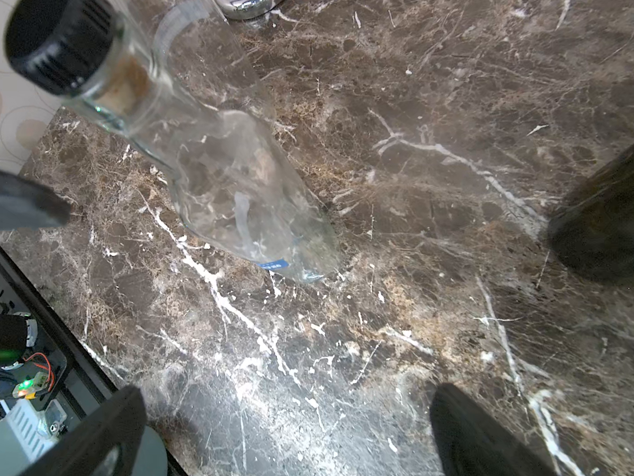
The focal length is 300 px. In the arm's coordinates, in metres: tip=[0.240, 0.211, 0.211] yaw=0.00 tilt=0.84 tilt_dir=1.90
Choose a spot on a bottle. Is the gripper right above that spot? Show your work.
Bottle: pixel (93, 71)
Going straight down, the gripper lands at: (364, 360)
Error right in the picture ≈ -0.031 m
Error up in the picture ≈ 0.076 m
Picture right, in the arm's axes = (cos(yaw), sin(yaw)) = (cos(0.00), sin(0.00)) = (1.000, 0.000)
Picture up, in the arm's axes = (-sin(yaw), cos(yaw)) = (0.000, 1.000)
Move = error right × picture right + error up × picture up = -0.031 × (1.000, 0.000) + 0.076 × (0.000, 1.000) = (-0.031, 0.076) m
New position = tip + move = (0.240, 0.211) + (-0.031, 0.076) = (0.209, 0.287) m
Length of the move = √((-0.031)² + 0.076²) = 0.082 m
Lined up (within 0.02 m)? 0.082 ≥ 0.02, so no
